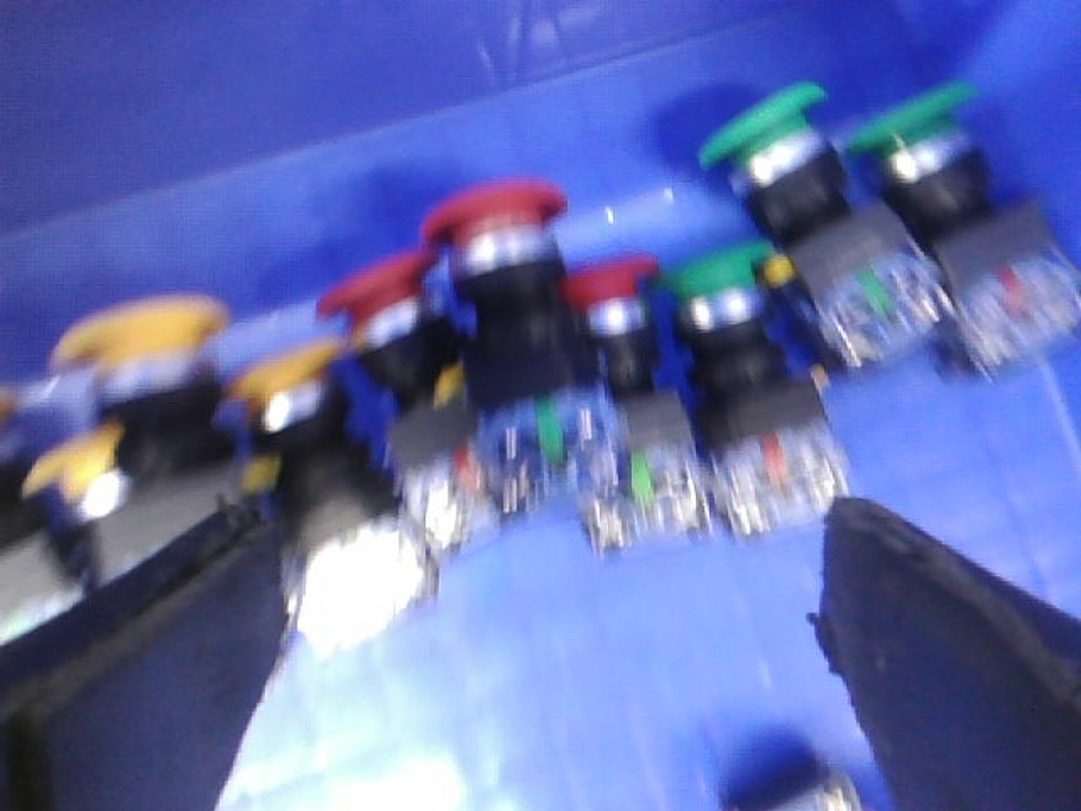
Let's figure out how wide the red mushroom-capped push button at <504, 203> is. Give it in mm. Use a full sentence. Edge to edge, the red mushroom-capped push button at <504, 203> spans 10 millimetres.
What's the end-to-end length of the red mushroom-capped push button at <504, 203>? Give it in mm. Use a full sentence. End to end, the red mushroom-capped push button at <504, 203> spans about 35 millimetres.
Could you figure out which of the smooth-walled blue plastic crate at <233, 151> and the red mushroom-capped push button at <504, 203> is farther away? Use a full sentence. Of the smooth-walled blue plastic crate at <233, 151> and the red mushroom-capped push button at <504, 203>, the one sitting further away is the smooth-walled blue plastic crate.
